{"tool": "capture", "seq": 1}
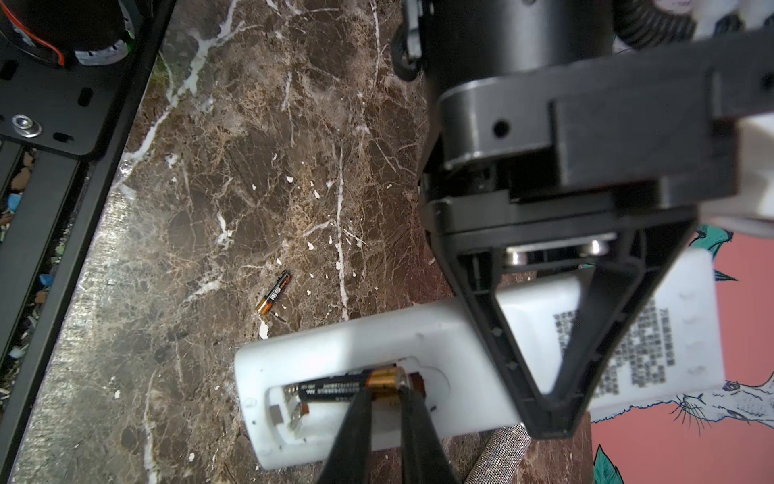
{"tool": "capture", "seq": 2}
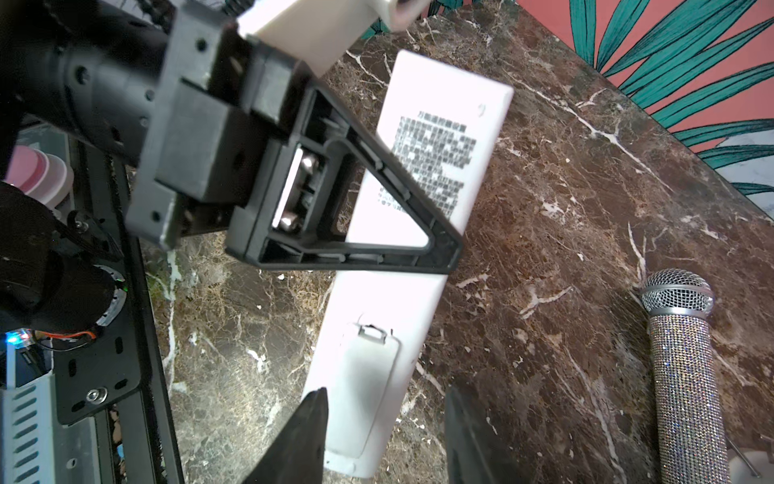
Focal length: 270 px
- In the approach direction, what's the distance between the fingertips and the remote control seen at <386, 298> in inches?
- 1.4 inches.
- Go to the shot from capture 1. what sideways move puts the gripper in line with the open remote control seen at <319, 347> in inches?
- 0.9 inches to the left.
